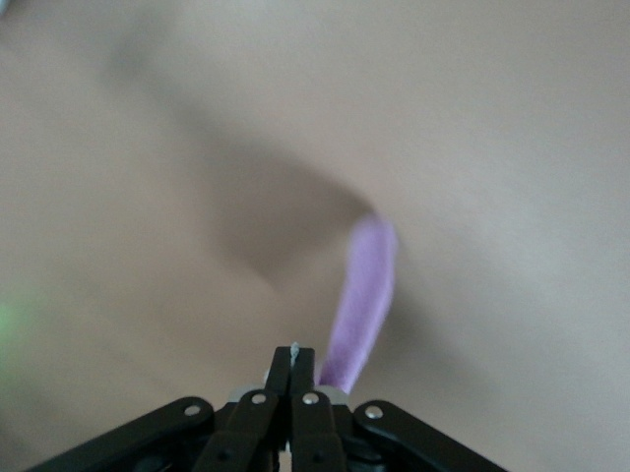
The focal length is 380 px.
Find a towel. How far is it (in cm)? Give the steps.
Position in the image: (362, 295)
Opposite edges: (341, 299), (388, 309)
Apparent size = √((388 − 341)² + (309 − 299)²) = 48 px
Real size ≈ 5.9 cm
Distance = focal length × real size / apparent size = 380 × 5.9 / 48 = 46.7 cm
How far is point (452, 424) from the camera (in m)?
0.527
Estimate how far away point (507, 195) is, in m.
0.416
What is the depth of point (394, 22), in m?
0.366
